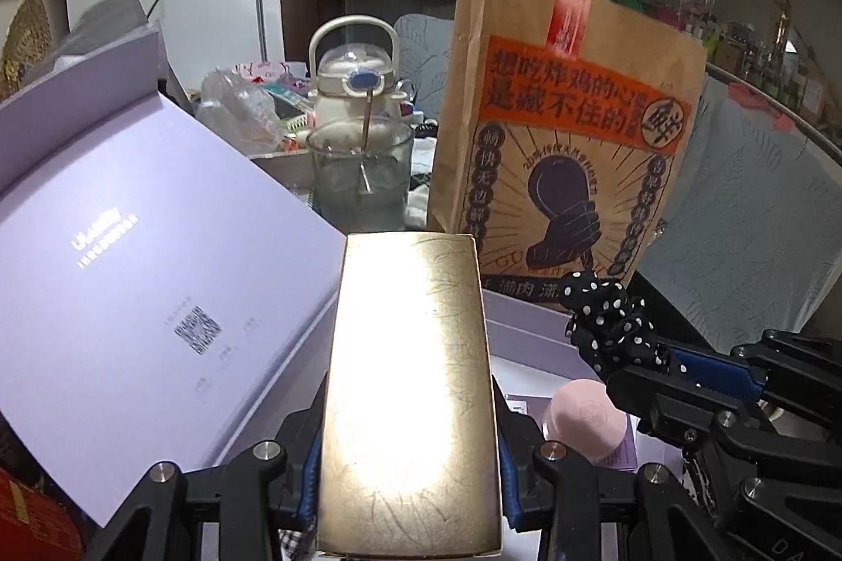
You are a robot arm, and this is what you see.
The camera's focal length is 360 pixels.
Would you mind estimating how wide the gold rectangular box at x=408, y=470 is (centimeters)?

4.3 cm.

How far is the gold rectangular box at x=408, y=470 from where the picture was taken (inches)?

3.1 in.

